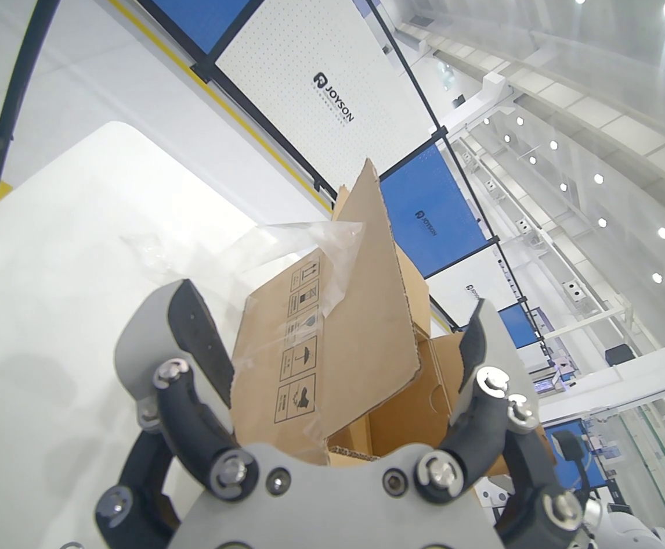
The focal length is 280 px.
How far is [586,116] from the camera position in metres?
4.176

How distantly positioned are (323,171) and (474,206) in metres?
1.494

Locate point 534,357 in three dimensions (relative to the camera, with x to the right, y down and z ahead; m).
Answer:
(3.161, 1.302, 4.146)

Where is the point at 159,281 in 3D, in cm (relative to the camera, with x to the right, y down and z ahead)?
(-20.7, 0.8, 32.7)

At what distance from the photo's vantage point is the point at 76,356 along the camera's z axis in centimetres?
23.2

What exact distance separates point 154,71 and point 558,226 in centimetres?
720.2

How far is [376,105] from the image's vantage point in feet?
6.908

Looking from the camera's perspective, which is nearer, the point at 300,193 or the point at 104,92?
the point at 104,92

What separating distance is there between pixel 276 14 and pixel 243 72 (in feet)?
1.343

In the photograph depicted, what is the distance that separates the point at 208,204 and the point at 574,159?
674.2 cm

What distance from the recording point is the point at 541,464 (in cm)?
6.8

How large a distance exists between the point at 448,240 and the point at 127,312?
3.112 metres

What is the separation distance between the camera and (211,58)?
73.48 inches

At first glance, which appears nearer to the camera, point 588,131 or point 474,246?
point 474,246

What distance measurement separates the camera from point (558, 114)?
4.771 m

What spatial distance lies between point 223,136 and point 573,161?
20.273ft

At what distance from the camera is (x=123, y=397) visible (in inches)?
9.64

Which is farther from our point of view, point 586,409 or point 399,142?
point 586,409

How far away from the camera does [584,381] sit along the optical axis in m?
4.328

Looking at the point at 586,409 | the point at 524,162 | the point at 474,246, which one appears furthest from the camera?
the point at 524,162

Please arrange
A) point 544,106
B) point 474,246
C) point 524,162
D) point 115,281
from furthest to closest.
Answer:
1. point 524,162
2. point 544,106
3. point 474,246
4. point 115,281

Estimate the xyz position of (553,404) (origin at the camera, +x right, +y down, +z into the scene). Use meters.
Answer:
(3.811, 2.246, 4.447)

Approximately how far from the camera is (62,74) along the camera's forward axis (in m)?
1.062
